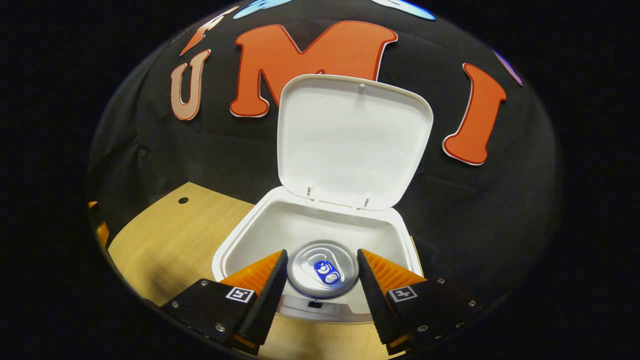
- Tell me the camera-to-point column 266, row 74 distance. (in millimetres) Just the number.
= 240
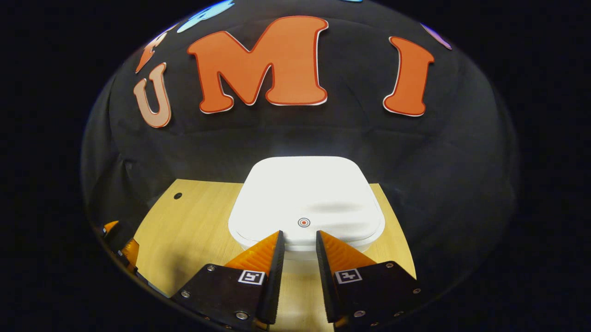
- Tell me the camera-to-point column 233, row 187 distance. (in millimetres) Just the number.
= 599
